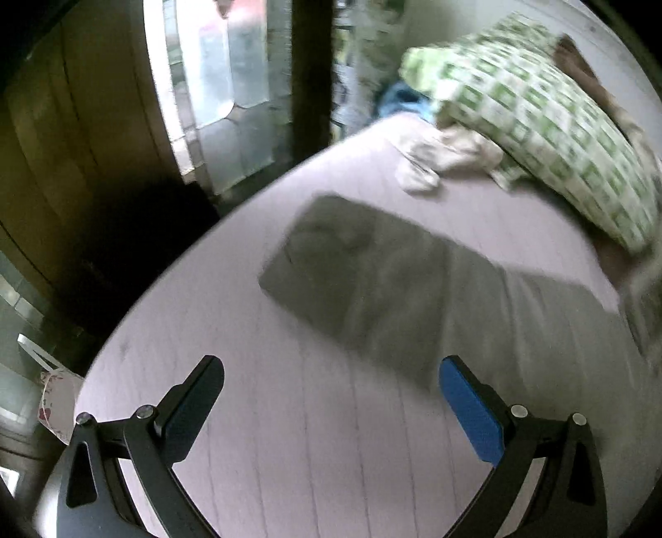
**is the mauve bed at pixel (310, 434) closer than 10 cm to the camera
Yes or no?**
no

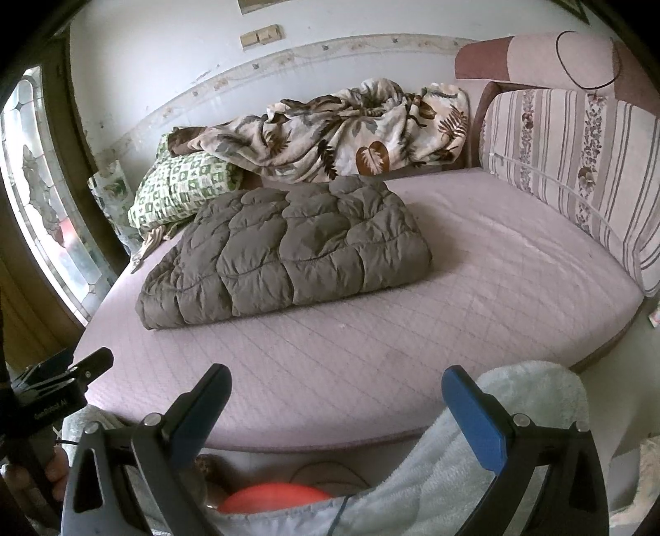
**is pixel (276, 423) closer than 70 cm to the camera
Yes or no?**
yes

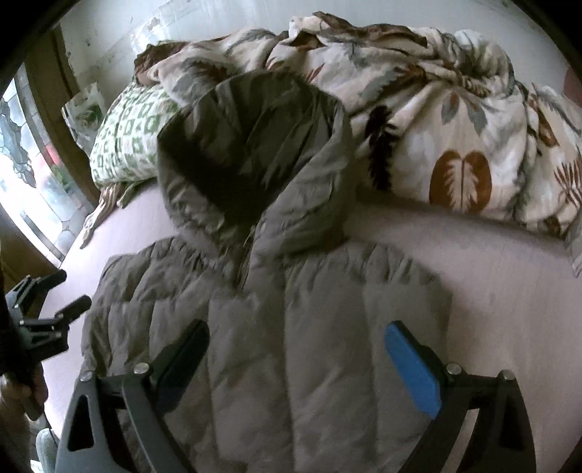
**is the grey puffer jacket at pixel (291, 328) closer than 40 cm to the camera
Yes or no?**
yes

